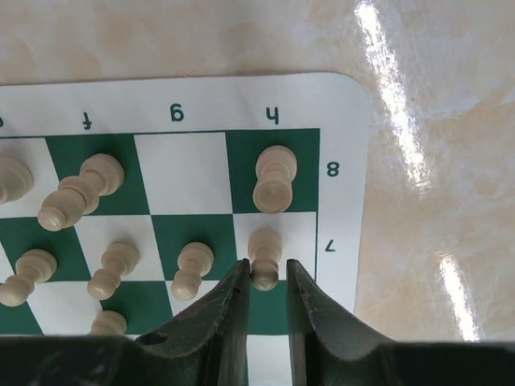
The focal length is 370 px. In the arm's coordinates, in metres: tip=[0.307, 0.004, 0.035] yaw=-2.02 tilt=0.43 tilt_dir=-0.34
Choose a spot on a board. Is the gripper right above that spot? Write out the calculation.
Board: pixel (187, 137)
Going straight down, the gripper lands at: (268, 267)
Gap right in the image ≈ -0.033 m
Gap up in the image ≈ 0.048 m
Image right, in the arm's axes = (cos(yaw), sin(yaw)) = (cos(-2.02), sin(-2.02)) = (-0.434, -0.901)
Image up, in the arm's axes = (-sin(yaw), cos(yaw)) = (0.901, -0.434)
Move = gap right * image right + gap up * image up = -0.033 * (-0.434, -0.901) + 0.048 * (0.901, -0.434) = (0.058, 0.009) m
Goal = tip + move = (0.307, 0.004) + (0.058, 0.009) = (0.365, 0.013) m
Distance to move = sqrt(0.058^2 + 0.009^2) = 0.059 m
Lined up (within 0.02 m)? 0.059 >= 0.02, so no
